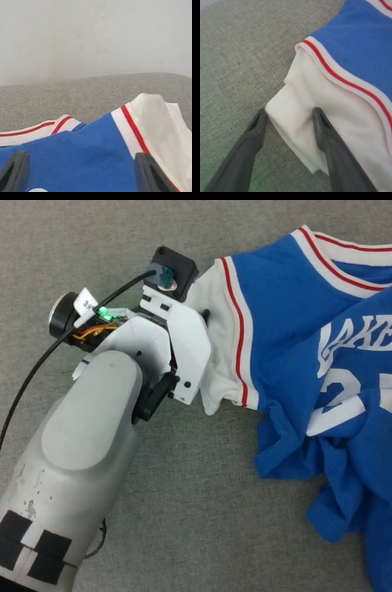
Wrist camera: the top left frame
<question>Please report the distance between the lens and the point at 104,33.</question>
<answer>It's about 49.9 centimetres away.</answer>
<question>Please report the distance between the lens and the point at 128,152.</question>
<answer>It's about 21.7 centimetres away.</answer>
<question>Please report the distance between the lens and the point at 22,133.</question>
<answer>It's about 27.1 centimetres away.</answer>
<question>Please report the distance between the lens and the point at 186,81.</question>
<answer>It's about 43.9 centimetres away.</answer>
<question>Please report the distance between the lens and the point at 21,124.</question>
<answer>It's about 29.3 centimetres away.</answer>
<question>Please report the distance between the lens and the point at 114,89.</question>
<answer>It's about 38.4 centimetres away.</answer>
